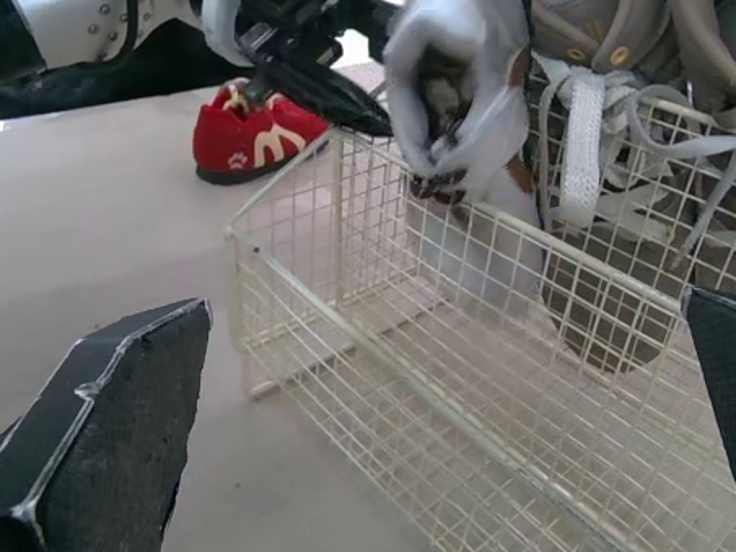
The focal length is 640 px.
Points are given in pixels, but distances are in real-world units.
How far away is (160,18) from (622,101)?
235mm

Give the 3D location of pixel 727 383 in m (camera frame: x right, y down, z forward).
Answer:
(0.050, 0.015, 0.088)

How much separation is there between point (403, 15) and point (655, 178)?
0.388 ft

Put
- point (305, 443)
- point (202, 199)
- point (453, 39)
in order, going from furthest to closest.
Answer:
point (202, 199) → point (305, 443) → point (453, 39)

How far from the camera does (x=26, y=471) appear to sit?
0.06m

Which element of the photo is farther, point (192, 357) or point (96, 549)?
point (192, 357)

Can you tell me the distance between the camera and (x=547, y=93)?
10.07 inches

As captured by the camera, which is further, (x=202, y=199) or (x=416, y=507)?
(x=202, y=199)

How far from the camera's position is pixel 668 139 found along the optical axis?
0.791 feet

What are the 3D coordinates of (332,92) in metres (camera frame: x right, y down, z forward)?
(-0.016, -0.083, 0.287)

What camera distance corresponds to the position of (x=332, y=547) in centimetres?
27.4

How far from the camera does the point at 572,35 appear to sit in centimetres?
25.3

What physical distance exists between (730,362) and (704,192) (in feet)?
0.59

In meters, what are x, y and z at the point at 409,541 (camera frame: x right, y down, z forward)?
(0.018, 0.113, 0.276)

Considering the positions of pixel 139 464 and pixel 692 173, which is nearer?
pixel 139 464

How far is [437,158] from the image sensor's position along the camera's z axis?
0.796ft

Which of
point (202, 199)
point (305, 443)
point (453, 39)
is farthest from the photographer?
point (202, 199)

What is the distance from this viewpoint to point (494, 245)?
0.27 metres

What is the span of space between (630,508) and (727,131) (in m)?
0.17

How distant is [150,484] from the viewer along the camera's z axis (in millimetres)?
81

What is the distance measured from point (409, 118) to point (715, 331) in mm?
173

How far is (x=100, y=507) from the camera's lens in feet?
0.22

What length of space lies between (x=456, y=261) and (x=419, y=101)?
0.08 m
